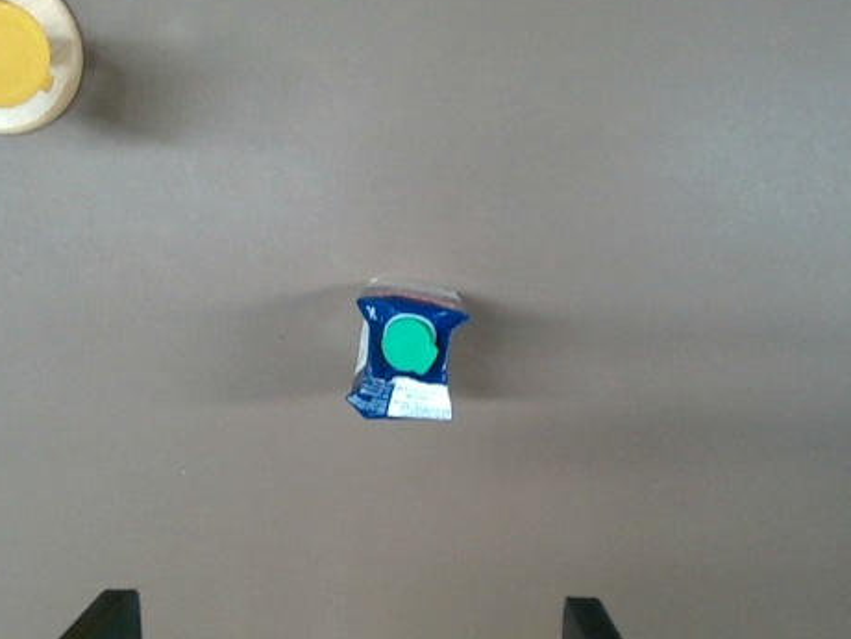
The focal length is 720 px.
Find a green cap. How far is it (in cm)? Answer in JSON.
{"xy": [411, 338], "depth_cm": 42.7}
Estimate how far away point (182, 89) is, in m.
0.598
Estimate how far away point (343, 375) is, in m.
0.640
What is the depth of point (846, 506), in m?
0.655
